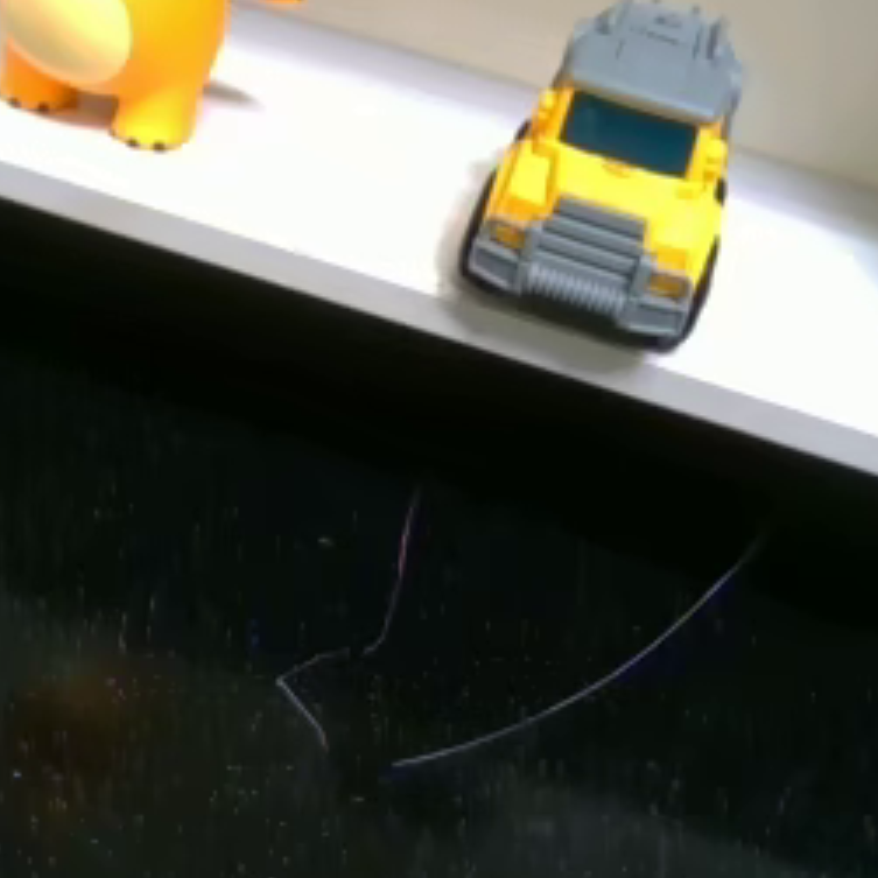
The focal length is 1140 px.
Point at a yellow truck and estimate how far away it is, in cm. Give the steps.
Pixel: (596, 225)
Opposite edges: (527, 130), (727, 196)
Span in pixels = sqrt((727 - 527)**2 + (196 - 130)**2) = 211 px
Actual span ~ 5.1 cm
Depth = focal length * actual span / span in pixels = 1140 * 5.1 / 211 = 27.6 cm
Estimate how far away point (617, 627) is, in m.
0.348
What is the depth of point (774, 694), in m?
0.337
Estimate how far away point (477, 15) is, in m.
0.450
